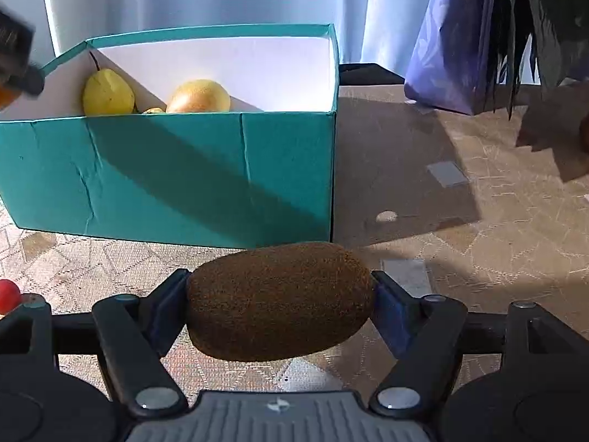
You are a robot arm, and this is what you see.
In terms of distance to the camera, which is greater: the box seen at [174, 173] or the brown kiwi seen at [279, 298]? The box.
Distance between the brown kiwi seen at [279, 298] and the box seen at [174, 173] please Approx. 16.5cm.
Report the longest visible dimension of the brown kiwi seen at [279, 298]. Approx. 5.7cm.
